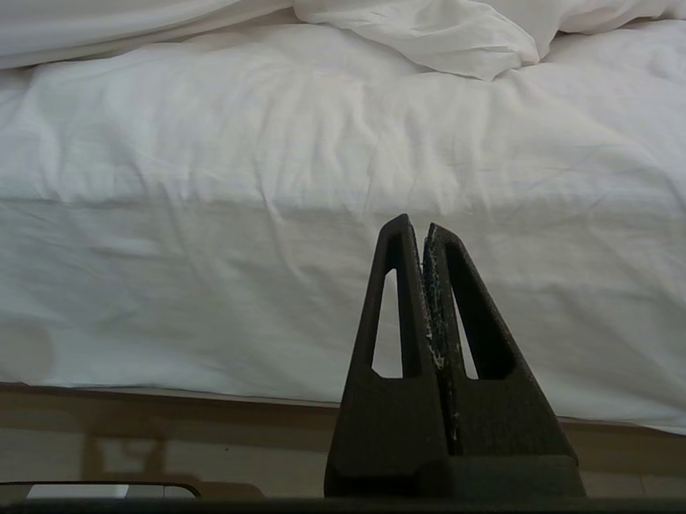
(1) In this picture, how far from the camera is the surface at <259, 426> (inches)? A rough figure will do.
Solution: Its depth is about 30 inches.
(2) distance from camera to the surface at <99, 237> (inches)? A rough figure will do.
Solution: Estimated at 15 inches.
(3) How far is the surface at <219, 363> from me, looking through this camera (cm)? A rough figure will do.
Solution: Somewhere near 44 centimeters.
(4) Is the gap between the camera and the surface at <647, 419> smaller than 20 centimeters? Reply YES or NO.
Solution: NO
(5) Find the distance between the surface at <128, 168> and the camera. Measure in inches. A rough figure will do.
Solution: 14 inches, roughly.
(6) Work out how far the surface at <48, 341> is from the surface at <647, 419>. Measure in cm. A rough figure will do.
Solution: I get 55 centimeters.
